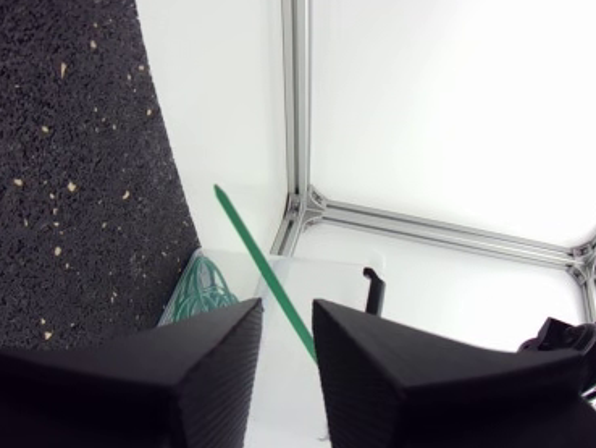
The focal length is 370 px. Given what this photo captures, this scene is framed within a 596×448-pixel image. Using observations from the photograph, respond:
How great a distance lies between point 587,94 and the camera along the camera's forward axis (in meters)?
0.466

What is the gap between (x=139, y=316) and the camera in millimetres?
267

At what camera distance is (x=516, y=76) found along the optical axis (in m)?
0.500

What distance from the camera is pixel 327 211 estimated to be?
81.8 cm

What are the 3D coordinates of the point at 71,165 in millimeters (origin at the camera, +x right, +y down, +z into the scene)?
(-121, -30, 169)

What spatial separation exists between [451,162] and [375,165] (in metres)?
0.155

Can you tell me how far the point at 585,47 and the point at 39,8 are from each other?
68.5 cm

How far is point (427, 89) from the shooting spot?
1.881 ft

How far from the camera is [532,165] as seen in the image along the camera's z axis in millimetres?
613

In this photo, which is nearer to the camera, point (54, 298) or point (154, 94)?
point (54, 298)

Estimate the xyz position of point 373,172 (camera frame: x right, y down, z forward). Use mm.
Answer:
(157, -106, 742)

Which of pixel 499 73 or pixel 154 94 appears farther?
pixel 499 73

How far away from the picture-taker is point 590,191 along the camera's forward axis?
603 mm

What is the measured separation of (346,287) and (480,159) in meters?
0.499

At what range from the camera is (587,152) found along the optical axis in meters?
0.545

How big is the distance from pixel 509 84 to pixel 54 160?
0.635 meters

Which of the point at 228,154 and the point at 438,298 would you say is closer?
the point at 228,154
